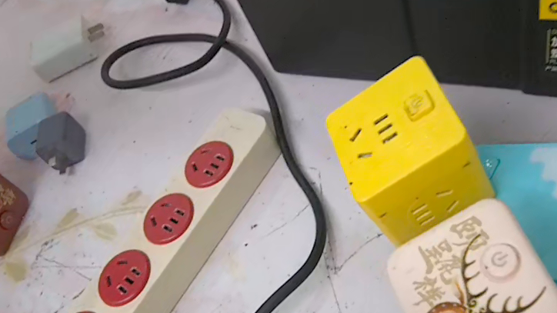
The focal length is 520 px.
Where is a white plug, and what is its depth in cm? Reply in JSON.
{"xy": [65, 48], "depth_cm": 50.6}
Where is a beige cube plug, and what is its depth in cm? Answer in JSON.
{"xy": [475, 289], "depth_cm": 19.7}
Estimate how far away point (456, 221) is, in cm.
21.2
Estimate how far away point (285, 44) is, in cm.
39.3
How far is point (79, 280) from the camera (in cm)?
38.2
